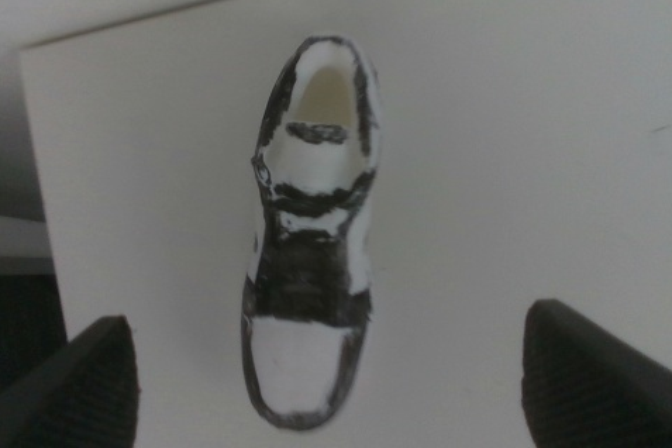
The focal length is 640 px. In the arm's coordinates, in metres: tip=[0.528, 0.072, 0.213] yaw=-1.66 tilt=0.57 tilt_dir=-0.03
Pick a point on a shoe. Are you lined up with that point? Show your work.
Shoe: pixel (309, 223)
Going straight down, the gripper lands at: (342, 342)
Error right in the picture ~ -0.011 m
Error up in the picture ~ 0.047 m
Picture right, in the arm's axes = (cos(yaw), sin(yaw)) = (cos(-1.66), sin(-1.66)) = (-0.089, -0.996)
Picture up, in the arm's axes = (-sin(yaw), cos(yaw)) = (0.996, -0.089)
Move = error right * picture right + error up * picture up = -0.011 * (-0.089, -0.996) + 0.047 * (0.996, -0.089) = (0.048, 0.007) m
Target = tip + move = (0.528, 0.072) + (0.048, 0.007) = (0.576, 0.079) m
Length of the move = sqrt(0.048**2 + 0.007**2) = 0.049 m
Lined up (within 0.02 m)? 0.049 >= 0.02, so no
